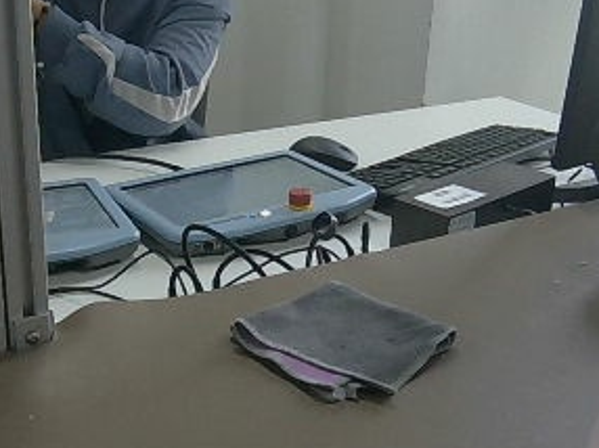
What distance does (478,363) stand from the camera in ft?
2.305

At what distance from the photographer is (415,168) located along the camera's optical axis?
1372 millimetres

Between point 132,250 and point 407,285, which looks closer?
point 407,285

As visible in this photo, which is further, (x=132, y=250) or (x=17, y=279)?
(x=132, y=250)

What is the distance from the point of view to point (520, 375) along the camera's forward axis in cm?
68.6

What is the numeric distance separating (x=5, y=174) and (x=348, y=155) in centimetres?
83.5

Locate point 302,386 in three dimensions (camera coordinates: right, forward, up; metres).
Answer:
(0.002, 0.657, -0.110)

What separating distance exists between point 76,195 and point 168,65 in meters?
0.289

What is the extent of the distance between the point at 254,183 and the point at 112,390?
66.2 centimetres

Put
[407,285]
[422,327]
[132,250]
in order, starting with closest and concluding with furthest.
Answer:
[422,327], [407,285], [132,250]

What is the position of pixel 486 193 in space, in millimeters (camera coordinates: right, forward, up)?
(223, 1166, 36)

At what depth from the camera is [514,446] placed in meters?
0.605

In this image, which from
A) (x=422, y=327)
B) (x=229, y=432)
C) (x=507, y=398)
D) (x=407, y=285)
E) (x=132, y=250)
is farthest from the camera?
(x=132, y=250)

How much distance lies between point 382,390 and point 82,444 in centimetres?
20.0

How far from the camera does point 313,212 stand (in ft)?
3.834

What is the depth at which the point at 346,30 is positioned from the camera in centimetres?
268.1

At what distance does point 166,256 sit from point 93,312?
1.176 feet

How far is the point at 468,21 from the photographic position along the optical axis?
101.43 inches

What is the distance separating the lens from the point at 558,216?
3.265 ft

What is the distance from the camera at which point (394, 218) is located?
1.148 metres

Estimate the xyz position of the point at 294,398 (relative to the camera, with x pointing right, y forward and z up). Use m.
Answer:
(-0.004, 0.645, -0.116)

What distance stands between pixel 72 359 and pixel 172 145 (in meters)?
0.822
